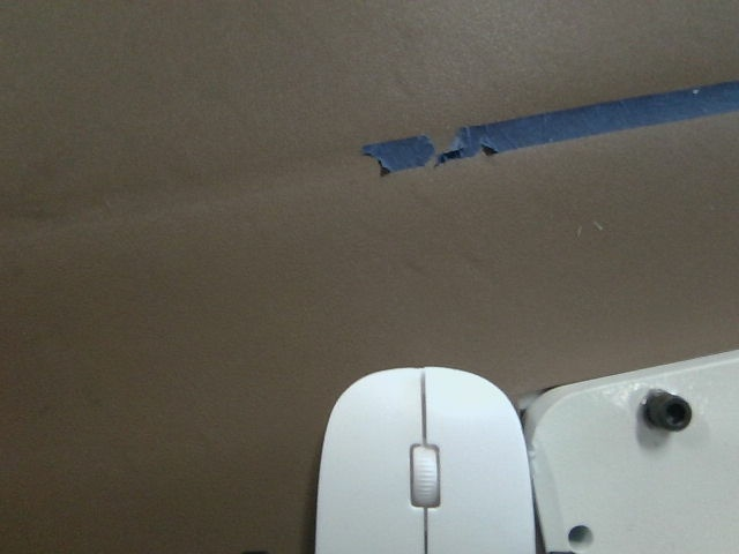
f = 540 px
What is the distance between the camera and the spot at [57, 230]? 167 mm, roughly.
how far away is the spot at [84, 52] from the camera in this shot Approximately 171 mm.
Along the viewing direction, how far away is the spot at [605, 461]? Around 151 mm.
So is the spot at [475, 414] further from the camera than 200 mm, would you say? Return a boolean. False
Depth of the spot at [635, 248] from the viewer? The camera is 170 mm from the spot at [635, 248].
Along the viewing direction, how far away is the spot at [75, 436]? Somewhere near 162 mm.
What's the distance to the spot at [651, 477] from the camera position? Close to 151 mm.
If you measured straight from the spot at [75, 436] to the spot at [635, 248] with a ruler, what would you get? It comes to 182 mm.
